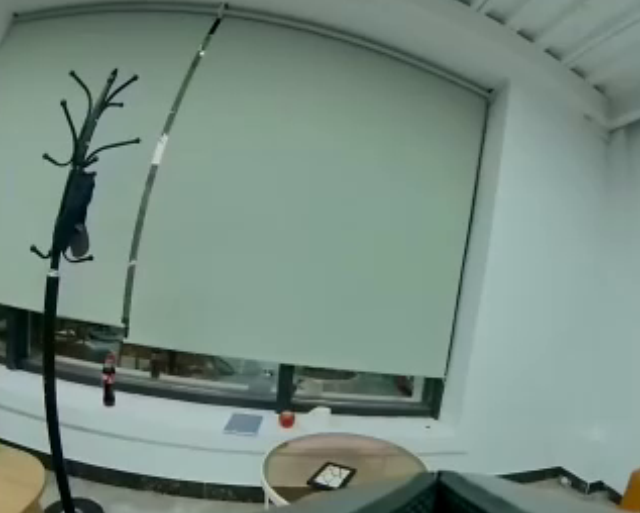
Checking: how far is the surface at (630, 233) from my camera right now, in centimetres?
138.1 centimetres
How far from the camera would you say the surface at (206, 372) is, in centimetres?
172.8 centimetres
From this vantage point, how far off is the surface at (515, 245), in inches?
58.1 inches
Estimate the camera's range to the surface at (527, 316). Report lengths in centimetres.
143.1 centimetres
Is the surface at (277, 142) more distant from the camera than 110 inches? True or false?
false
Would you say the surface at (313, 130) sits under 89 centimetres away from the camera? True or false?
false
